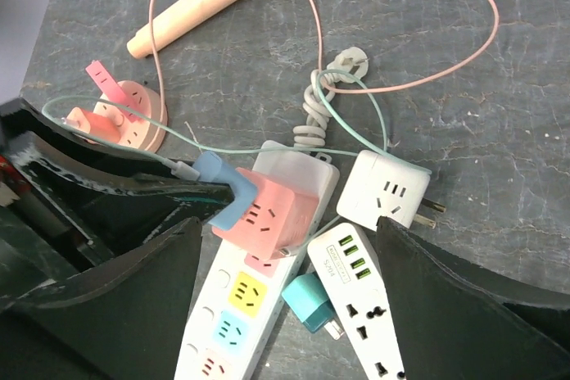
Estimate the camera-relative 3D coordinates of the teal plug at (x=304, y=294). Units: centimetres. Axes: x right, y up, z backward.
(1.1, -9.5, -30.6)
